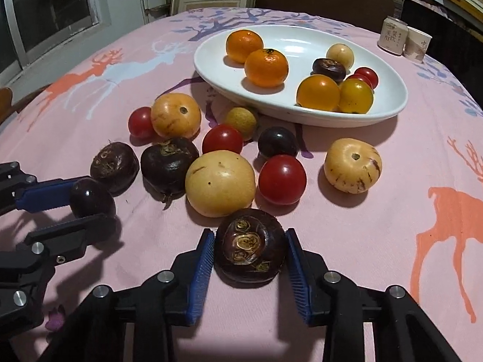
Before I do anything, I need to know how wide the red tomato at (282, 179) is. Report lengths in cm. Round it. Roughly 3cm.
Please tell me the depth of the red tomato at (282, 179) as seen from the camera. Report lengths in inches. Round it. 5in, roughly.
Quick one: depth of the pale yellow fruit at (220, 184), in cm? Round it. Close to 12cm.
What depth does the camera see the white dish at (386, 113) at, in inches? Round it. Close to 6in.
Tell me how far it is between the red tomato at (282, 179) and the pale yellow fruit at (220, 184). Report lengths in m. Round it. Close to 0.04m.
